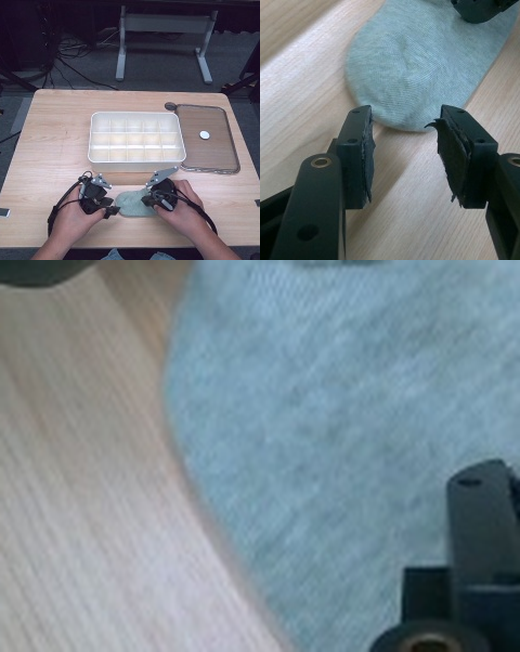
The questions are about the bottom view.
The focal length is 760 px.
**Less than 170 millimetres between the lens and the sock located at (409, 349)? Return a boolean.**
true

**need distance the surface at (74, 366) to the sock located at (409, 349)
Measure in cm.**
7.1 centimetres

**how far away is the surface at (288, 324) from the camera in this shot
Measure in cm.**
12.7 centimetres

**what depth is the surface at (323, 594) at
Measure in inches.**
4.8 inches

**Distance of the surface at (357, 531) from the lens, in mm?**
113 millimetres

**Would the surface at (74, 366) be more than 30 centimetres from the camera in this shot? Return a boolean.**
false

